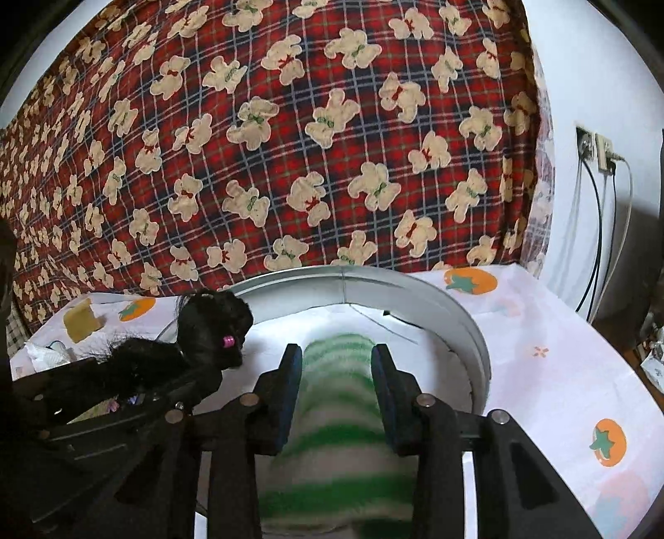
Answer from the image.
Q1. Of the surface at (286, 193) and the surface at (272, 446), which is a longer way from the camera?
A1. the surface at (286, 193)

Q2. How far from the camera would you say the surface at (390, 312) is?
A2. 28.8cm

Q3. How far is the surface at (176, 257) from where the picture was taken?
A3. 37.6cm

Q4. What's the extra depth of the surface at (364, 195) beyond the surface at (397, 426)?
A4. 27.7cm

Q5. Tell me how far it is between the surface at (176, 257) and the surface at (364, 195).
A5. 32.6cm

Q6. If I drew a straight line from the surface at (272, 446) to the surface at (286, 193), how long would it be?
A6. 33.3cm

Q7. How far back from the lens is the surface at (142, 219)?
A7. 33.3cm

